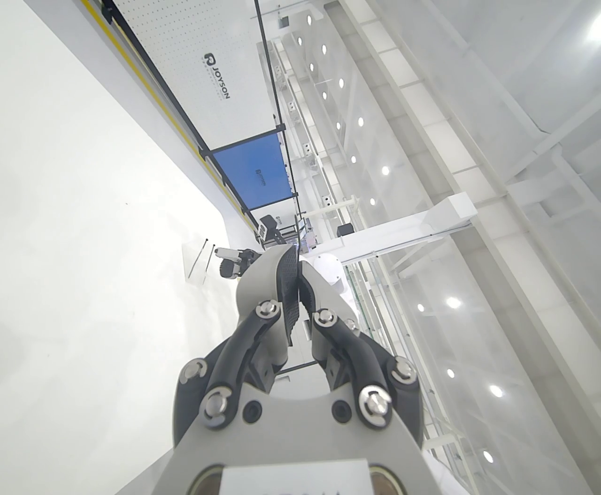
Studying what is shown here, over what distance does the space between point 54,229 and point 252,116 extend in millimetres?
2428

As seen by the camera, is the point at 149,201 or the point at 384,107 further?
the point at 384,107

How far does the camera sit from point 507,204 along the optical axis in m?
2.232

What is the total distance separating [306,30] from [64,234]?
660.0 cm

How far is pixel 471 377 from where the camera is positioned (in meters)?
3.062

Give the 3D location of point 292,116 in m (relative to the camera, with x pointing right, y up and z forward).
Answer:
(-0.074, 3.307, 4.862)

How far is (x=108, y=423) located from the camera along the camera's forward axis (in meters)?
0.224

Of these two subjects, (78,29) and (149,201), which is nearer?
(149,201)

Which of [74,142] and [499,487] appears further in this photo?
[499,487]

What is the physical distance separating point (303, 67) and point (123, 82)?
513.2cm

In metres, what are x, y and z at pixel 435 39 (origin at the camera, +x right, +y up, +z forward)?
(1.700, 2.684, 2.475)

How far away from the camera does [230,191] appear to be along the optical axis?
3.055m

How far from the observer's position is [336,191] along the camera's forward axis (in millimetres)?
5190

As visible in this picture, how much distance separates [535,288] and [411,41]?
3.474m

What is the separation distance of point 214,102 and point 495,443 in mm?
5450

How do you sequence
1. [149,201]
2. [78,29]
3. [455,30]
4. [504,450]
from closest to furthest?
[149,201] → [78,29] → [455,30] → [504,450]

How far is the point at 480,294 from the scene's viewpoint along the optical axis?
2.685 meters

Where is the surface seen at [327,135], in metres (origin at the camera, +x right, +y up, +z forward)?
(0.757, 2.988, 5.079)

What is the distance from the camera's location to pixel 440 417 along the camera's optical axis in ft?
12.262

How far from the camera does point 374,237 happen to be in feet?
8.772

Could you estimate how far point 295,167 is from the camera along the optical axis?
193.52 inches

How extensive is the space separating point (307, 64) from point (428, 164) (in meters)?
4.072

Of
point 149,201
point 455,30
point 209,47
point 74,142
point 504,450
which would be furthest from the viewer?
point 504,450
